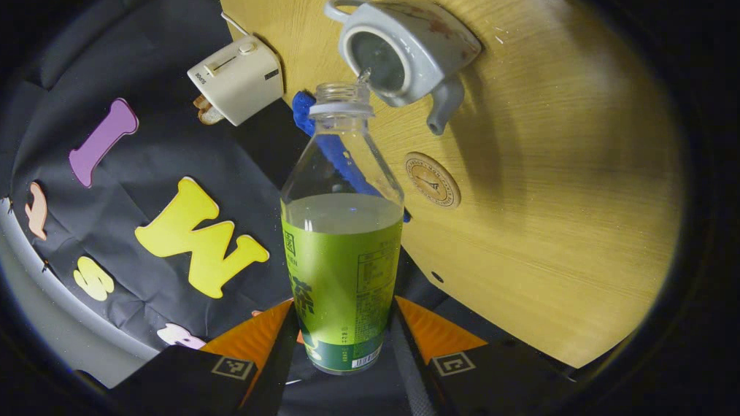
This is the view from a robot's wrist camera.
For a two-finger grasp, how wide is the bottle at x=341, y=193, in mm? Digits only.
52
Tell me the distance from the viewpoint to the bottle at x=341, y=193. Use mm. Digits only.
91
